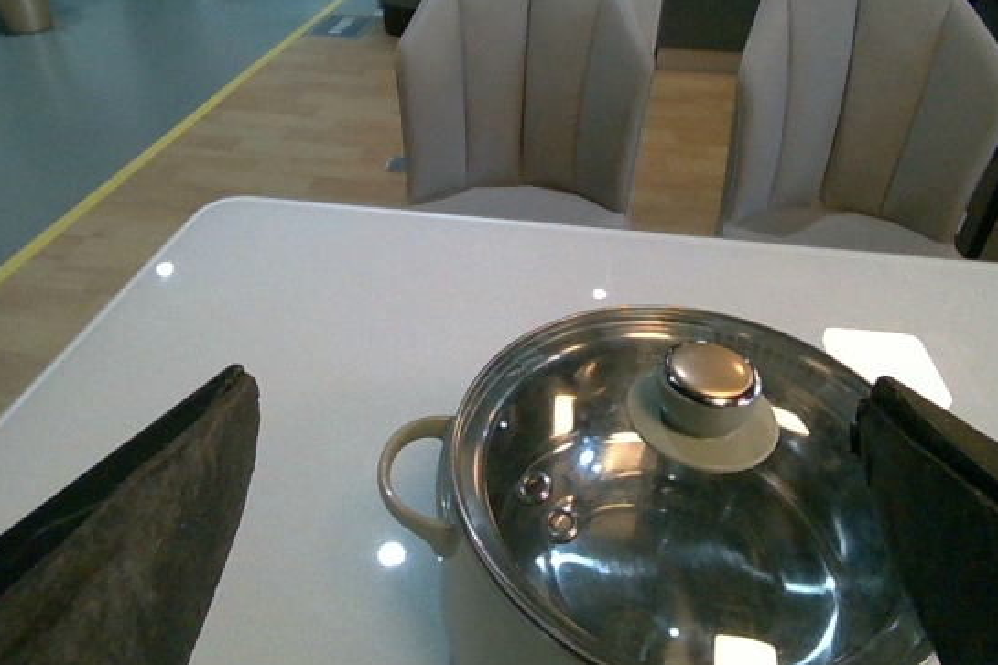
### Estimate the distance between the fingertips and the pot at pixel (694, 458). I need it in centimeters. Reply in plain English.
The gap from the gripper tips to the pot at pixel (694, 458) is around 24.4 centimeters.

